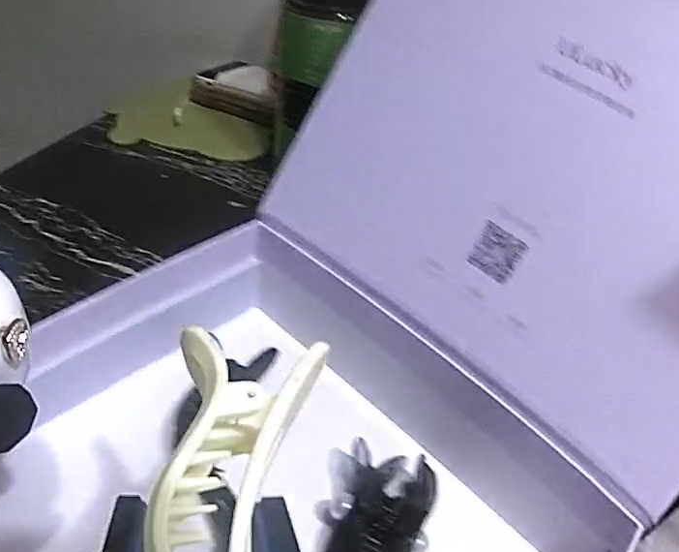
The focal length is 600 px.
Operator: what's the real distance the point at (42,512) to the point at (12,323)
Tell me briefly.
Robot: About 12.4 cm apart.
Operator: closest to cam between the point at (12,323) and the point at (546,499)? Tell me briefly.
Robot: Should be the point at (12,323).
Operator: The point at (42,512) or the point at (122,444), farther from camera? Answer in a sentence.
Robot: My answer is the point at (122,444).
Operator: What's the camera depth reading for the point at (473,515)? Tell me briefly.
Robot: Estimated at 24.3 cm.
Operator: How far is the point at (664,288) from where the picture was taken? Tell me briefly.
Robot: Approximately 19.7 cm.
Operator: I'd like to know the distance between the point at (122,444) and the point at (526,435). Answer in a sentence.
Robot: It comes to 17.1 cm.
Operator: I need the actual distance from the point at (473,515) to the point at (546,499), not the on-screen one. Tell me briefly.
Robot: Somewhere around 3.7 cm.
